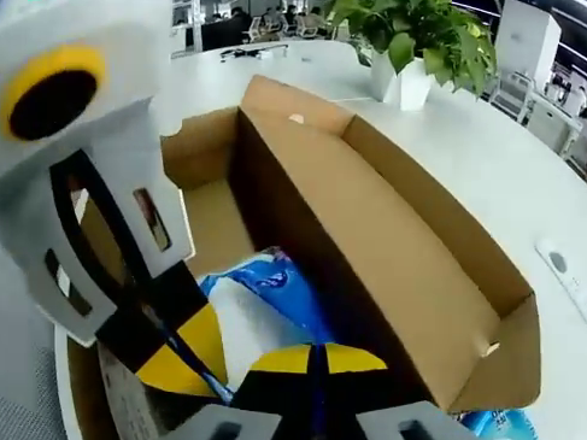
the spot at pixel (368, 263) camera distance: 121 millimetres
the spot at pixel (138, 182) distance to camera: 84 millimetres
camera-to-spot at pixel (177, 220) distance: 97 millimetres
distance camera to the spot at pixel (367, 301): 106 millimetres
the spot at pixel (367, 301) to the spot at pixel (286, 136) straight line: 168 millimetres
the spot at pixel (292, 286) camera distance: 141 millimetres
